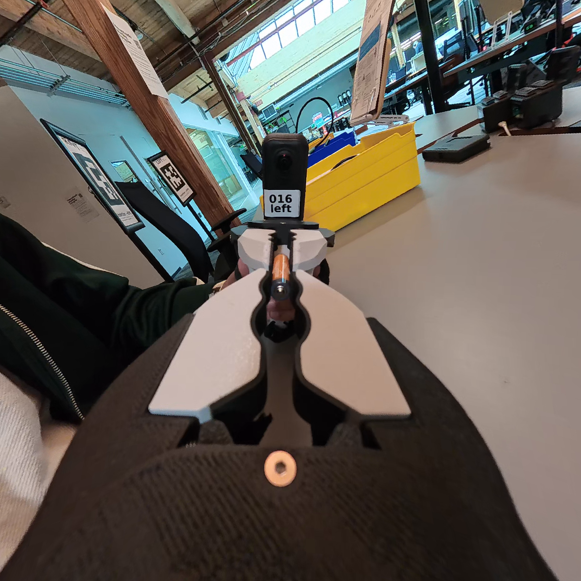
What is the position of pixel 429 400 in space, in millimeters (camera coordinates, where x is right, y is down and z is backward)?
(36, 29, -70)

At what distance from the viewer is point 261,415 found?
22.9 centimetres

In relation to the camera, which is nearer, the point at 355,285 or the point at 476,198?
the point at 355,285

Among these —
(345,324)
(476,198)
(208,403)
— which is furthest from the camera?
(476,198)

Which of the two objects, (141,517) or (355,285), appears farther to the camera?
(355,285)

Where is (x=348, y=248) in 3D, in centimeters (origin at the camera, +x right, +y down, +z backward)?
(9.0, -6.7, -42.0)

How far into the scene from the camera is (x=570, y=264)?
211 millimetres

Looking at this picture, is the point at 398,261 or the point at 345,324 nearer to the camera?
the point at 345,324

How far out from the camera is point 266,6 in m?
4.51

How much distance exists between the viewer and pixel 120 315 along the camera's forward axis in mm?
363

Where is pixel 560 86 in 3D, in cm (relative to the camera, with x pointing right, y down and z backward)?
(41.8, -31.7, -42.1)

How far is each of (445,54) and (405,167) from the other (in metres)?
4.86

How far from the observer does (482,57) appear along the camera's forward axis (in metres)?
1.97

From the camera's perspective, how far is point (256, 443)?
0.684 ft

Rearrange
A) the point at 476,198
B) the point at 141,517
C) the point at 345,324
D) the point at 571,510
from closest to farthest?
the point at 141,517, the point at 345,324, the point at 571,510, the point at 476,198

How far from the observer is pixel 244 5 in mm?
4452

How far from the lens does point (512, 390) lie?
16.0cm

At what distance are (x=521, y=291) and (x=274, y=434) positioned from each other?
0.735 ft

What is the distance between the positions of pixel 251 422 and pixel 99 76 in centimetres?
652.1

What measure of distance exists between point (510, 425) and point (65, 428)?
1.235 feet

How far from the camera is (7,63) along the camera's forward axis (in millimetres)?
2690

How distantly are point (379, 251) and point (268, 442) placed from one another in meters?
0.27
